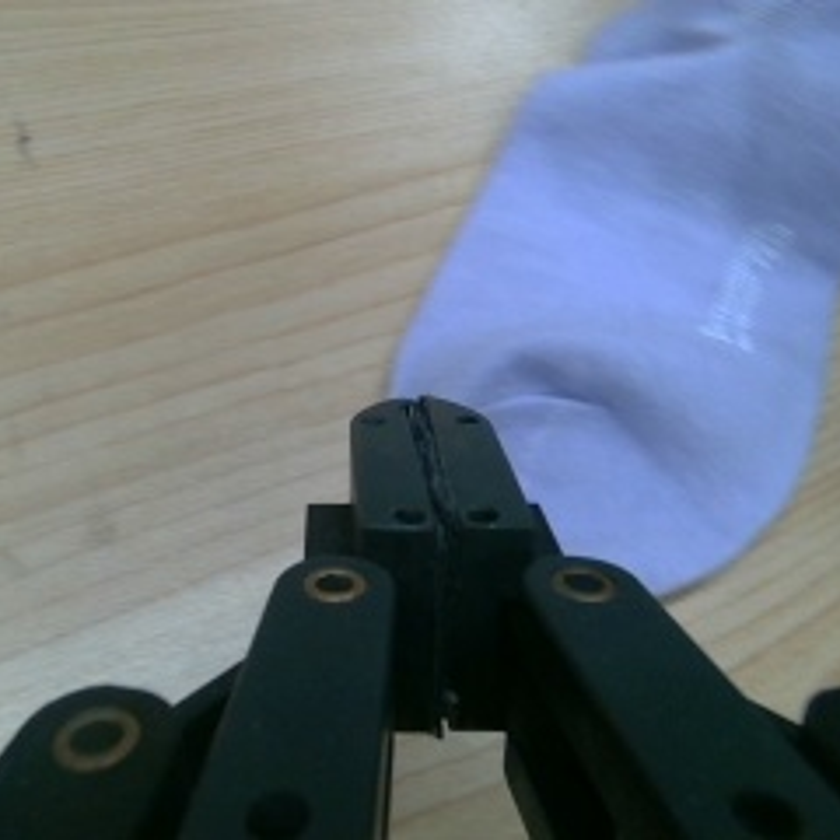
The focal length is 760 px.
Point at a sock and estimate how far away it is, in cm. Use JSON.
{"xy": [708, 162], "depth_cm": 17.4}
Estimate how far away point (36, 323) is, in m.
0.152
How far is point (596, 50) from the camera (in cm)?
19.9
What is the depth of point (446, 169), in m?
0.178
